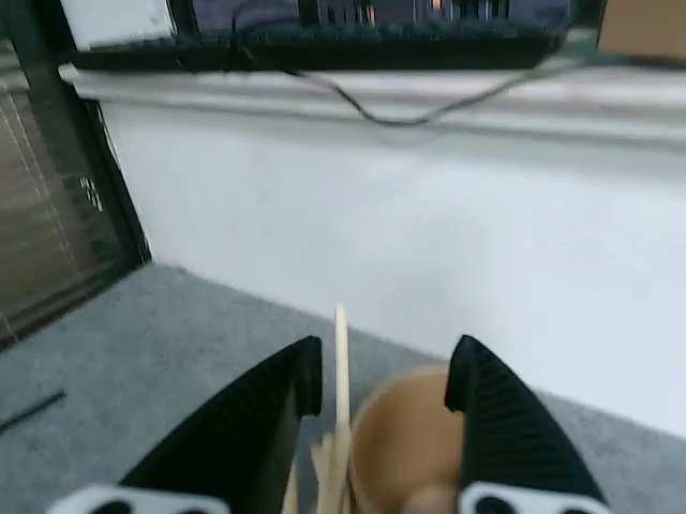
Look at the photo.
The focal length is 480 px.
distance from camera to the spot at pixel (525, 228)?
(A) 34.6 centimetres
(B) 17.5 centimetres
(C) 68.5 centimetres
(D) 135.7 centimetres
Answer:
(A) 34.6 centimetres
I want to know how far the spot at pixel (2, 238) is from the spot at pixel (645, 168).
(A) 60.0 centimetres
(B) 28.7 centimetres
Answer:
(A) 60.0 centimetres
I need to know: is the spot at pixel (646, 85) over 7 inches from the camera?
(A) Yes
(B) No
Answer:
(A) Yes
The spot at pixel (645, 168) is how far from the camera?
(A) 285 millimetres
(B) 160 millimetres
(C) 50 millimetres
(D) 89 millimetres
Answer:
(A) 285 millimetres
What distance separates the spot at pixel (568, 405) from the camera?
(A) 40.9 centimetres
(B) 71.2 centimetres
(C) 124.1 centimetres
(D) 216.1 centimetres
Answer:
(A) 40.9 centimetres
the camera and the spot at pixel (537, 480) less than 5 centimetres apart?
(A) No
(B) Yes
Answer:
(A) No
